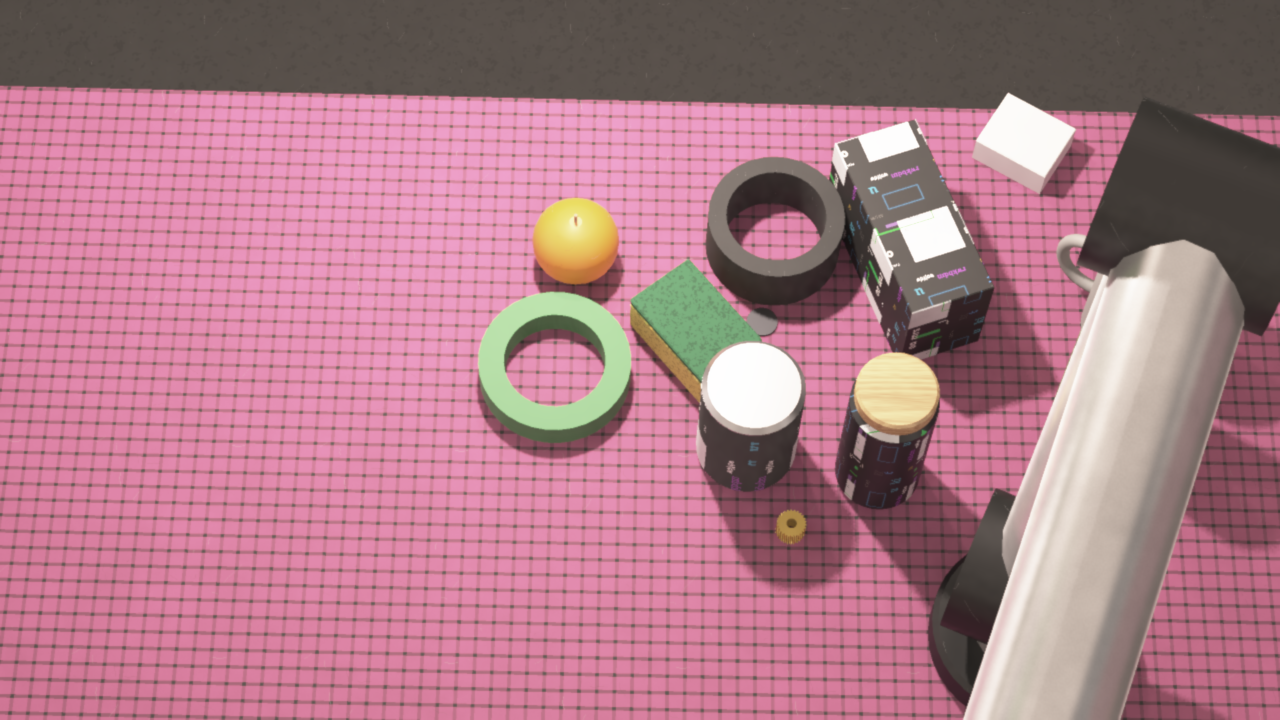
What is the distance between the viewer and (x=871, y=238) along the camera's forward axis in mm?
1936

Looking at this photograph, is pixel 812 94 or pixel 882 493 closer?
pixel 882 493

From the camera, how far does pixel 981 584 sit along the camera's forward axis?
174.1 cm

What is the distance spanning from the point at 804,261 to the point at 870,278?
5.5 cm

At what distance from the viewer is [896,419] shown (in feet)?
5.881

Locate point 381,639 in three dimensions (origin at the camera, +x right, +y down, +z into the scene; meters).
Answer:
(-0.185, 0.200, 1.870)

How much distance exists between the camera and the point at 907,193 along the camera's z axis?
1.935 metres

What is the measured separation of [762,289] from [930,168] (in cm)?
15.5

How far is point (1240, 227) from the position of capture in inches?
55.55

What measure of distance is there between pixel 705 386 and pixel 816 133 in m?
0.309

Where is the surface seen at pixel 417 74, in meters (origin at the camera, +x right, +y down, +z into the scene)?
(-0.250, -0.320, 2.926)

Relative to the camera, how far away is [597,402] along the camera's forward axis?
6.327 ft

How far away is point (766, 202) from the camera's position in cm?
203.1

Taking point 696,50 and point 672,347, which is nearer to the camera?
point 672,347

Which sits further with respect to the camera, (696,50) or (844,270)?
(696,50)

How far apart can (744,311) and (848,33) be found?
103.8cm

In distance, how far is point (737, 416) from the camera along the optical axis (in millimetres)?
1831

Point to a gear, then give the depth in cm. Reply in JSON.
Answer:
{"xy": [790, 532], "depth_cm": 189.6}
